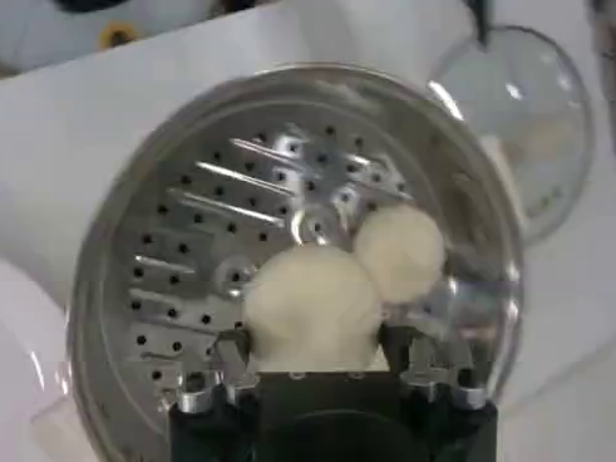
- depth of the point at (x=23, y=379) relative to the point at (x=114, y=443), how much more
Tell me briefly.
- 151 mm, approximately.
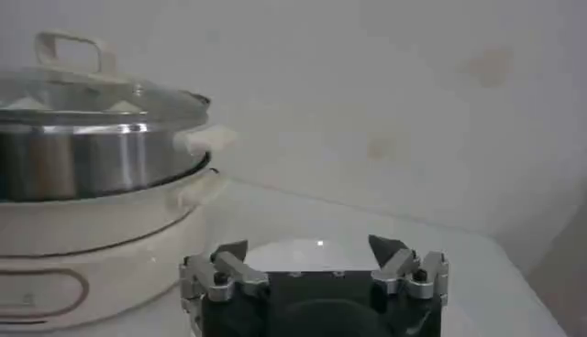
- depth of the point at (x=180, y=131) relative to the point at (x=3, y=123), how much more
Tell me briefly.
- 84 mm, approximately.
